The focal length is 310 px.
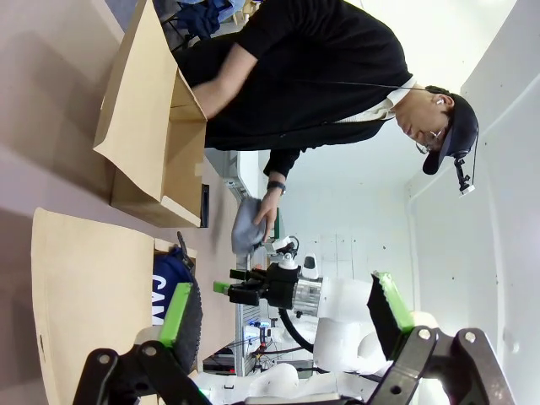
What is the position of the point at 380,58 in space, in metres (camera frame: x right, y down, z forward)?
(0.257, -0.346, 0.626)

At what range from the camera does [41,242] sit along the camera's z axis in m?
0.205

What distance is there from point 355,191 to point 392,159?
31.26 inches

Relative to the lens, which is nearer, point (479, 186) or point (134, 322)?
point (134, 322)

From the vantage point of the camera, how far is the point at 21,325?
0.226 meters

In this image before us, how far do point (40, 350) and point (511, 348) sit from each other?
2.560 metres

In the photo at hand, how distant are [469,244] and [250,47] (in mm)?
2660

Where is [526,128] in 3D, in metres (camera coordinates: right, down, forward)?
(1.801, -0.550, 1.554)

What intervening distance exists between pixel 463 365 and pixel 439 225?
11.291ft

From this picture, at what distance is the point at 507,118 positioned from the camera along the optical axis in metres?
1.766

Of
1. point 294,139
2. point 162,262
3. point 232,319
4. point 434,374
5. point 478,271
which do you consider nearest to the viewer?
point 434,374

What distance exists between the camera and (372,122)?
772 mm

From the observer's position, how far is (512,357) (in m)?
1.511

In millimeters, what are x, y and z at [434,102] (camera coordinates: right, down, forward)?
(423, -269, 679)

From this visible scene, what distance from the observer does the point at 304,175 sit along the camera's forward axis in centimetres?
412.2

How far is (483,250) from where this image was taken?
2.141 metres

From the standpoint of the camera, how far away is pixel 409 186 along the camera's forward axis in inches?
154.53

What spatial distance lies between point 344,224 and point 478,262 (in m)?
2.050

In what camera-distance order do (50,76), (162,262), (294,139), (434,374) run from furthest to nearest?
(294,139) > (162,262) > (50,76) > (434,374)

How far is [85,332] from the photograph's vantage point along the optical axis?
0.772ft

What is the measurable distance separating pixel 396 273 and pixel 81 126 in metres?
3.958

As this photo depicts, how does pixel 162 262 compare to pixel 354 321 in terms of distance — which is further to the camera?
pixel 354 321

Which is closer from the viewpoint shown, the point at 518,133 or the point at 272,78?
the point at 272,78
